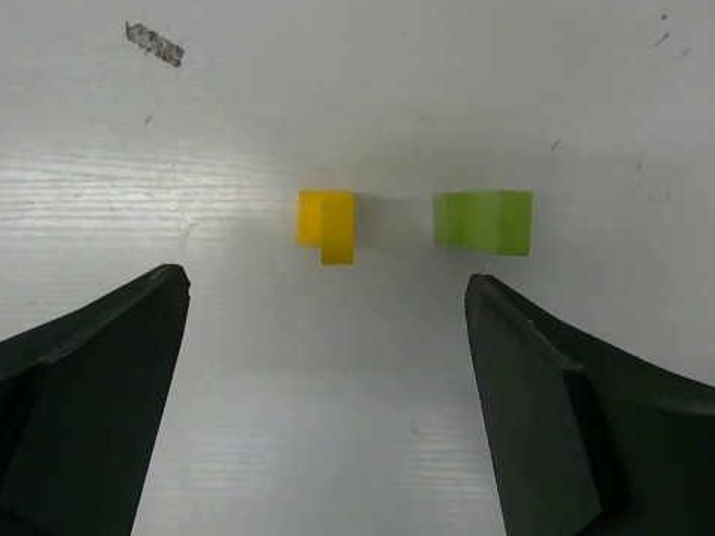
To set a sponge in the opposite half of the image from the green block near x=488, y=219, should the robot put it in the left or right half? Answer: left
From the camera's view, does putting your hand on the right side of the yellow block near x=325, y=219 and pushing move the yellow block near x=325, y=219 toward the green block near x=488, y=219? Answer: no
